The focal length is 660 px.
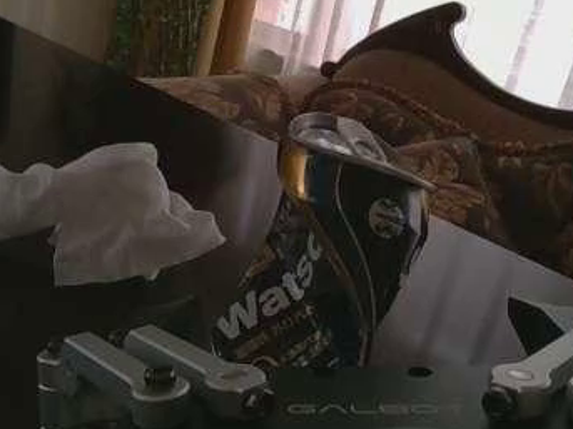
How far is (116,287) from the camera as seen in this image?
28.7 centimetres

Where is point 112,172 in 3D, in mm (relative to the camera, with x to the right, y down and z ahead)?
(-73, -18, 282)

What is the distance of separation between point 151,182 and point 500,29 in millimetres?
2033

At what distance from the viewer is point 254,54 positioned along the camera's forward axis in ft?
9.054

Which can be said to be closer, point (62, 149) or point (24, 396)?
point (24, 396)

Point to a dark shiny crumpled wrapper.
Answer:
(331,257)

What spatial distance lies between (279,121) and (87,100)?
39.53 inches

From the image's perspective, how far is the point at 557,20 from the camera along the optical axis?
1.958 metres

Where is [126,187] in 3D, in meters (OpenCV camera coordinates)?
(-0.068, -0.012, 0.282)

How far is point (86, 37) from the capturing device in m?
2.781

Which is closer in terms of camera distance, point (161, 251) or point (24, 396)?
point (24, 396)

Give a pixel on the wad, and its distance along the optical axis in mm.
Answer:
(82, 211), 277 mm

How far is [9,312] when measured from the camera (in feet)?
0.834

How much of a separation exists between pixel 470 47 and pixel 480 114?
0.689 meters

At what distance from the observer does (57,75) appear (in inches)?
22.98

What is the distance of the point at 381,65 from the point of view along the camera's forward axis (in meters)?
1.686

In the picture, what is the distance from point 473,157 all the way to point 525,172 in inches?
4.36

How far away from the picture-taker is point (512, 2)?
79.98 inches

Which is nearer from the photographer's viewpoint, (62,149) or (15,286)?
(15,286)
